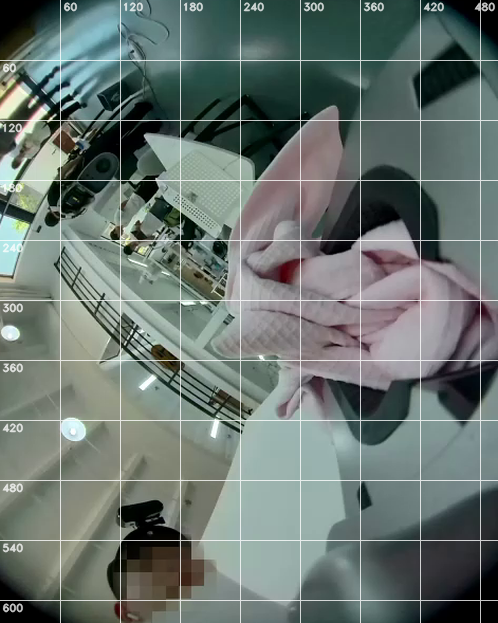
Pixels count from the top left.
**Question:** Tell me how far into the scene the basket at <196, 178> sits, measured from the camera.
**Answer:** approximately 0.53 metres

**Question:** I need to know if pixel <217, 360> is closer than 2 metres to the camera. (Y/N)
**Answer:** N

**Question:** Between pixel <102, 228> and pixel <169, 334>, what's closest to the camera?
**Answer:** pixel <169, 334>

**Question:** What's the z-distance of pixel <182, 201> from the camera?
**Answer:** approximately 0.75 metres

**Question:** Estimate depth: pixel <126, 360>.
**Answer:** approximately 4.94 metres

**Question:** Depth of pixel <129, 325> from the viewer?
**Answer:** approximately 3.31 metres

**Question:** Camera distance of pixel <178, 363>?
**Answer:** approximately 3.61 metres

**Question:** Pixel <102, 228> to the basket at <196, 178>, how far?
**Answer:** approximately 6.44 metres

